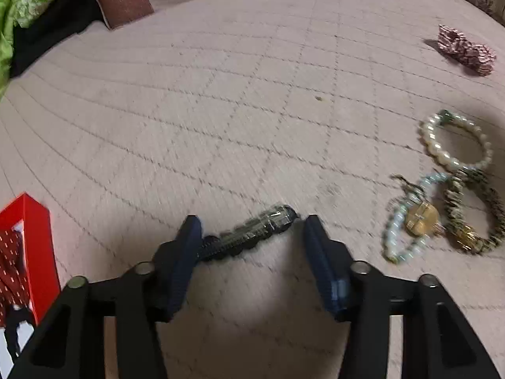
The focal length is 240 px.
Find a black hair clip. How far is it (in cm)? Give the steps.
Pixel: (250, 237)
Opposite edges: (242, 224), (252, 248)
Apparent size = sqrt((252 - 242)**2 + (248 - 224)**2) = 26 px
True size ~ 1.4 cm
Distance from the camera = focal length * true size / apparent size = 240 * 1.4 / 26 = 12.9 cm
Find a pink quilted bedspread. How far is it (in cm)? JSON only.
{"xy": [256, 100], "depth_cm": 18.1}
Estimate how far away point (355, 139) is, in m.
0.152
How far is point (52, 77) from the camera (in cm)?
26.8
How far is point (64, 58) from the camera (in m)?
0.299
